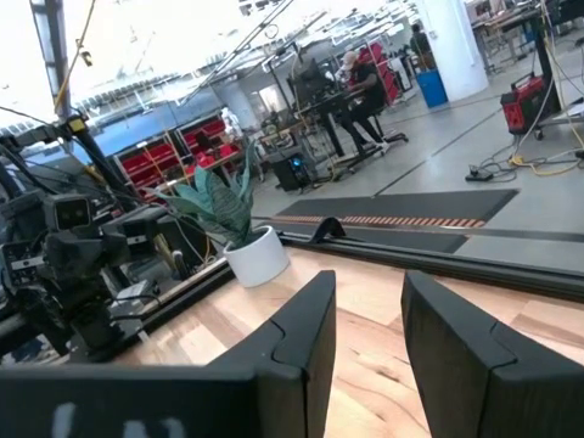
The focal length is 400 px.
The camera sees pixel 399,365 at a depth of 13.2 inches.
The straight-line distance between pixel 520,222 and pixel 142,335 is 81.5 inches.
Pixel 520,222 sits 82.4 inches from the camera.
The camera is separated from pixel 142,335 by 27.9 inches.
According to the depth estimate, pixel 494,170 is 109.0 inches from the camera.
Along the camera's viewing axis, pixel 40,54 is 157.7 inches out.
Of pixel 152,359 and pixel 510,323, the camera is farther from pixel 152,359.
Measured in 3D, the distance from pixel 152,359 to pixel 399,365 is 16.0 inches.
